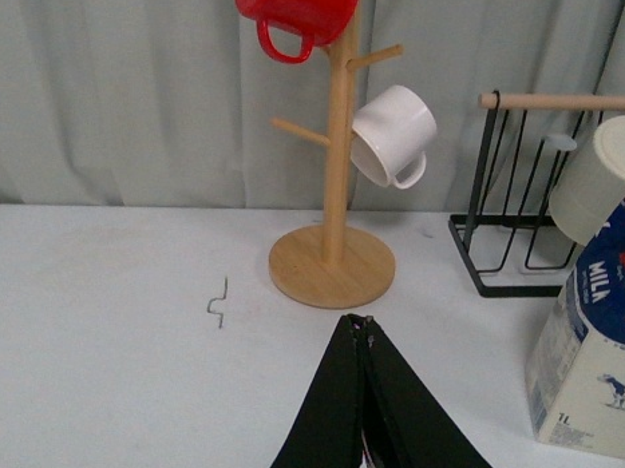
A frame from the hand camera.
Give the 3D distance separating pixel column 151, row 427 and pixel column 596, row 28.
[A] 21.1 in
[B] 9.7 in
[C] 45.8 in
[A] 21.1 in
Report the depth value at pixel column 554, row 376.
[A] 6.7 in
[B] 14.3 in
[B] 14.3 in
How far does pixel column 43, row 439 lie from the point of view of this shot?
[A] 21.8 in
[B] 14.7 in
[B] 14.7 in
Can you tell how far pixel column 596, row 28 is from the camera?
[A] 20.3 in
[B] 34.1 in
[A] 20.3 in
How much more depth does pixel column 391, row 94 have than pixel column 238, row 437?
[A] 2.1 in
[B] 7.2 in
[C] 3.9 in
[C] 3.9 in
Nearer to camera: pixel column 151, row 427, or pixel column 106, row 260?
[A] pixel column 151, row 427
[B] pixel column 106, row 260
[A] pixel column 151, row 427
